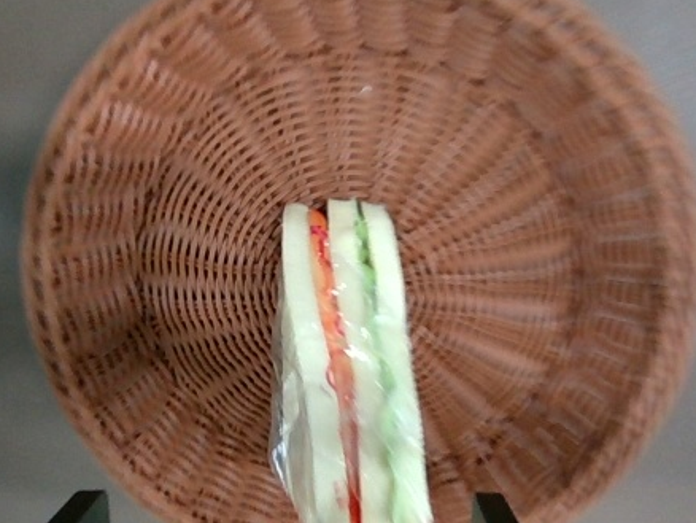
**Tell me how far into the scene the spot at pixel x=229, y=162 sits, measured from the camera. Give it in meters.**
The range from the camera to the spot at pixel x=229, y=162 is 0.298 m.

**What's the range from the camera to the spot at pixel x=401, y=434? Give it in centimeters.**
The depth of the spot at pixel x=401, y=434 is 22.8 cm.

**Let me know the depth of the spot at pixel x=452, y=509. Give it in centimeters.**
Relative to the camera, the spot at pixel x=452, y=509 sits at a depth of 30.9 cm.

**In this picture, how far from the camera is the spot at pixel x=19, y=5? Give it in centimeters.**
The estimated depth of the spot at pixel x=19, y=5 from the camera is 29.3 cm.

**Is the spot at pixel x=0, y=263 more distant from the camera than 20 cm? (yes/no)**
Yes

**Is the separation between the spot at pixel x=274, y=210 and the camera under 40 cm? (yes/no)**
Yes

